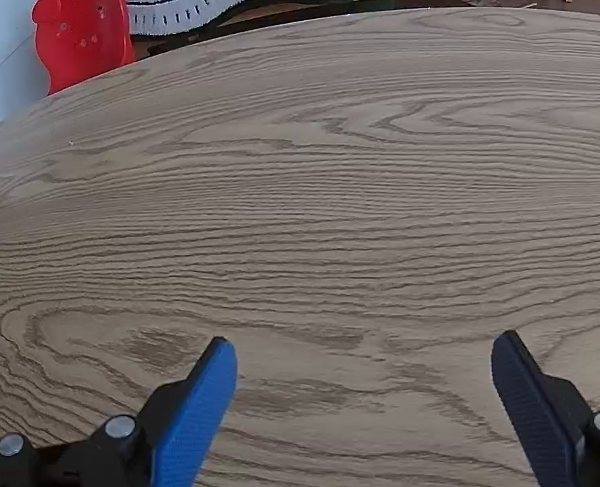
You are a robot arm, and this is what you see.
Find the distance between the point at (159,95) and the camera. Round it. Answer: 16 in
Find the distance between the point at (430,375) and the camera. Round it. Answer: 7 in
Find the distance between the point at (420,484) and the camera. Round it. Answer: 6 in
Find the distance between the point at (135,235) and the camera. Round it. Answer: 11 in
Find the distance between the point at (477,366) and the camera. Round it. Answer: 6 in
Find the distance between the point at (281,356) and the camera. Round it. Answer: 8 in
